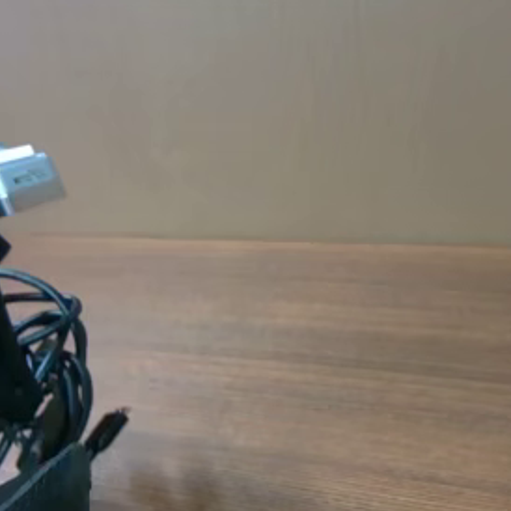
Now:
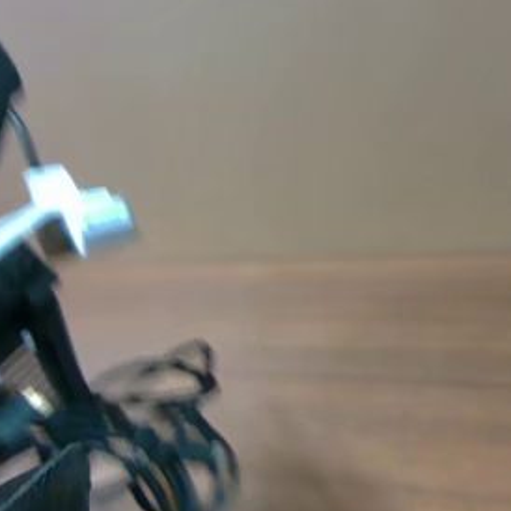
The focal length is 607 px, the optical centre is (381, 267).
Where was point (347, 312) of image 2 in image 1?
[324, 295]
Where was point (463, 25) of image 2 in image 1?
[454, 9]
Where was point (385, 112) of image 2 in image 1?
[371, 95]
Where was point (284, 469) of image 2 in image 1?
[252, 448]
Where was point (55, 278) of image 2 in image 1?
moved
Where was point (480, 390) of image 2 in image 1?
[455, 377]
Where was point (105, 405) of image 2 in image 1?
moved
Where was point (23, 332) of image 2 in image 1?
moved
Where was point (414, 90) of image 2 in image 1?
[402, 73]
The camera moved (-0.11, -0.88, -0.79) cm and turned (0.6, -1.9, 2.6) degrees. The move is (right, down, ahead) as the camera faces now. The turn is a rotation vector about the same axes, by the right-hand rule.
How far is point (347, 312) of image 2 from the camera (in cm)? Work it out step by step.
Same point in image 1: (324, 295)
Lens distortion: small
With the camera's turn undone = (324, 295) rotated by (-0.6, 1.9, -2.6) degrees = (346, 303)
Shift in y = 303 − 312 = -9 px, too small to triangulate
Depth ≈ 57.0 cm
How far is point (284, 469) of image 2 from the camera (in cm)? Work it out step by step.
Same point in image 1: (252, 448)
Lens distortion: small
With the camera's turn undone = (252, 448) rotated by (-0.6, 1.9, -2.6) degrees = (281, 459)
Shift in y = 459 − 469 = -10 px
Pixels from centre = 459 − 267 = 192 px
Depth = (focal length × move down − pixels from centre × move ahead) ÷ shift = (607 × (-0.88) − 192 × (-0.79)) ÷ (-10) = (-534.16 − (-151.68)) ÷ (-10) = -382.48 ÷ (-10) = 38.2 cm
